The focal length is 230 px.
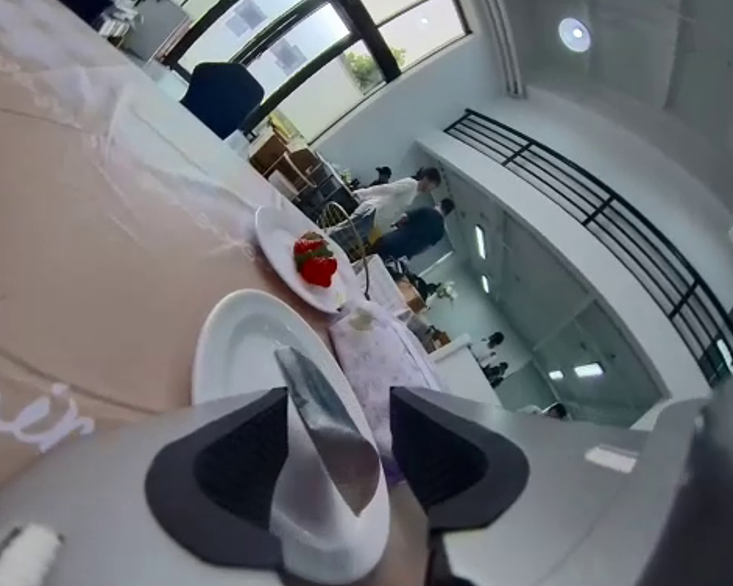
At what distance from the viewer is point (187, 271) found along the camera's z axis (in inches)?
4.57

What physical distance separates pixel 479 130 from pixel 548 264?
257.3 centimetres

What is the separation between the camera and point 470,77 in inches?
122.08

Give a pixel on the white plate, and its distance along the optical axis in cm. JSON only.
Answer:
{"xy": [217, 343], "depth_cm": 9.9}

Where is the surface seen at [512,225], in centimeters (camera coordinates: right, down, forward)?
(229.3, -102.4, 332.2)

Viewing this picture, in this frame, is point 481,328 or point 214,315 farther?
point 481,328

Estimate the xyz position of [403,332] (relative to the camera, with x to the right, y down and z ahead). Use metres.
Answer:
(0.034, 0.036, 0.215)

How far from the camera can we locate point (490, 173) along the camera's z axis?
308.7 centimetres

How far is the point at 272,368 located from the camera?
13.3 centimetres

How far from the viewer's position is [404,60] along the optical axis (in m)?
2.823

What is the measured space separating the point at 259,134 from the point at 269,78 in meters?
0.873

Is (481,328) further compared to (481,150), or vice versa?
(481,328)

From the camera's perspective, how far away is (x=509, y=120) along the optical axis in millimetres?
3202

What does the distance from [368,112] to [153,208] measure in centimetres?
412.4

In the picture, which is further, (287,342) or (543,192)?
(543,192)

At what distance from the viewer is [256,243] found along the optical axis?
20.2 cm

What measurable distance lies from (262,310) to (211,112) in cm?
125.4

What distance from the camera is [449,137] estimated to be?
11.895 ft
